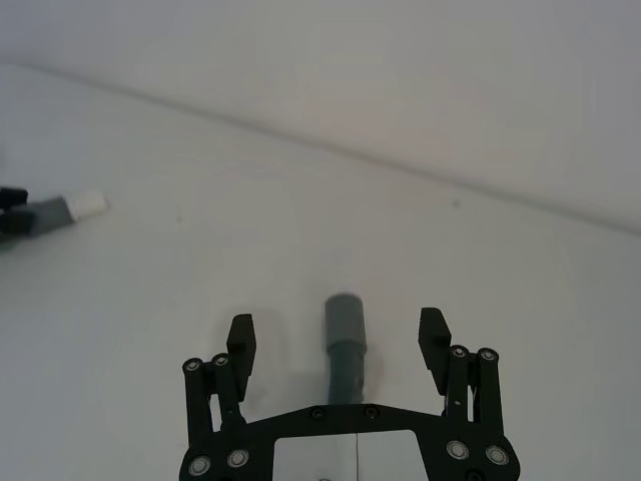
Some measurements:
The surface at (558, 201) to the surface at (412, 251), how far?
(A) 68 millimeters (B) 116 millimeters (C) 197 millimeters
(C) 197 millimeters
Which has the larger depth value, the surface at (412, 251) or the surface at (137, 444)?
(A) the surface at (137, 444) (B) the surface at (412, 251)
(B) the surface at (412, 251)
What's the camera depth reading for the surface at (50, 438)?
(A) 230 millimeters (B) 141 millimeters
(A) 230 millimeters
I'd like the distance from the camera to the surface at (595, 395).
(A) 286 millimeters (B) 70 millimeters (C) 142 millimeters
(A) 286 millimeters
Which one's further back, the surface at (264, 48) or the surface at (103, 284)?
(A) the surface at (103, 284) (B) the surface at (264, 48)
(B) the surface at (264, 48)
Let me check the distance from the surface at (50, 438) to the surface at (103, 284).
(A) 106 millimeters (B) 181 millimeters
(A) 106 millimeters
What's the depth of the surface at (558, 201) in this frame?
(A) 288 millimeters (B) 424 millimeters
(B) 424 millimeters
